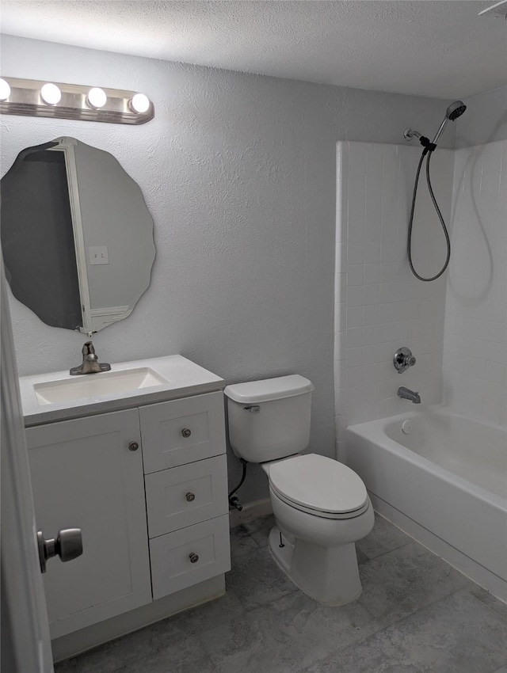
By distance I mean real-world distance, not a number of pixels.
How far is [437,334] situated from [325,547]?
5.08ft

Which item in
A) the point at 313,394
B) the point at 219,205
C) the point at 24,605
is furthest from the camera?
the point at 313,394

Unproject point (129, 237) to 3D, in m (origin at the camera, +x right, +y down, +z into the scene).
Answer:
(-0.52, -0.42, 2.02)

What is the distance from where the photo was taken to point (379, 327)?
2688 mm

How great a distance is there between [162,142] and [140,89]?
21cm

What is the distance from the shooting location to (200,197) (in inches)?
83.7

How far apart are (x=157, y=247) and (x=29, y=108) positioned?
0.68 meters

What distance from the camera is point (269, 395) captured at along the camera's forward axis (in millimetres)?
2172

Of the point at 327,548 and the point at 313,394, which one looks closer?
the point at 327,548

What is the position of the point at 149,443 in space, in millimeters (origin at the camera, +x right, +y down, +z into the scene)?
(-367, 378, 1701)

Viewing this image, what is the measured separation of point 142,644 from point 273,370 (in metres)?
1.28

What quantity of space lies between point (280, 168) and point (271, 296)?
0.61 m

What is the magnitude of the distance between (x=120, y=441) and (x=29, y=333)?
1.97 ft

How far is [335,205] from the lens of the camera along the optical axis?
2.47m

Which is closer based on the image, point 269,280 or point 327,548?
point 327,548

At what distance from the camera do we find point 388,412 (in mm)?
2809

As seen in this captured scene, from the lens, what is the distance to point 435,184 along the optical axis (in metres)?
2.70

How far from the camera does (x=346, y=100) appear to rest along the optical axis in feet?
7.84

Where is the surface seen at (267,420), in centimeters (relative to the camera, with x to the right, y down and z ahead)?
(6, 38, 220)

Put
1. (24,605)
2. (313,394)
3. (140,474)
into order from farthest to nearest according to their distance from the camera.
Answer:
(313,394), (140,474), (24,605)

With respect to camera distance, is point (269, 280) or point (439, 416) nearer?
point (269, 280)

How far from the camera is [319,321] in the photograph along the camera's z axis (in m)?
2.54

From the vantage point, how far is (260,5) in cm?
153
